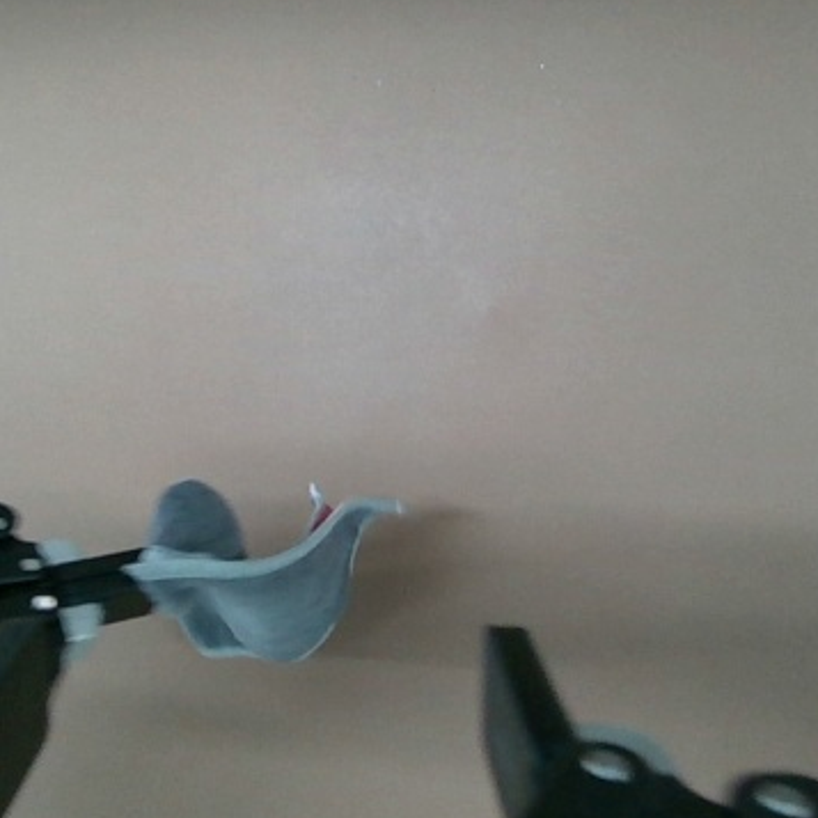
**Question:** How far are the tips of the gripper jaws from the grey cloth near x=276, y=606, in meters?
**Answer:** Distance is 0.240 meters.

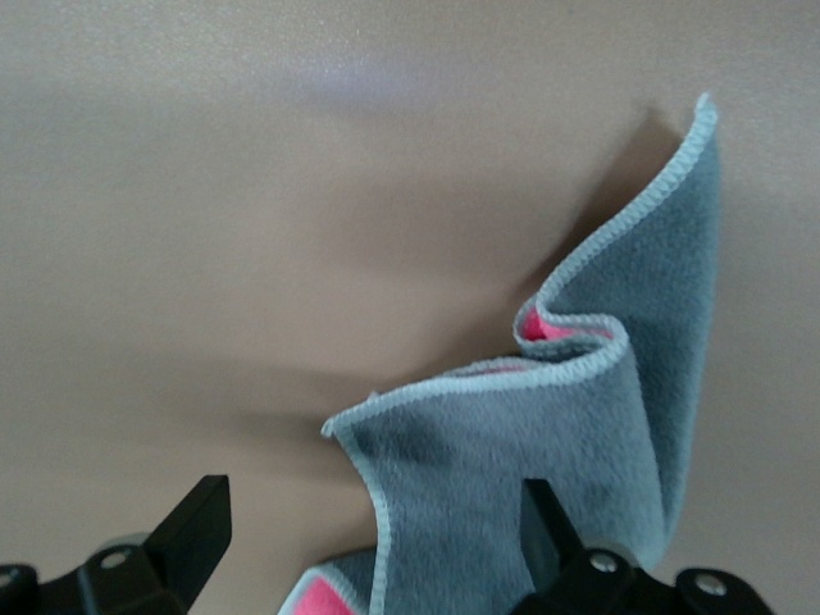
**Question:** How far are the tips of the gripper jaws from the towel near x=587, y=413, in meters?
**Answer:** Distance is 0.071 meters.

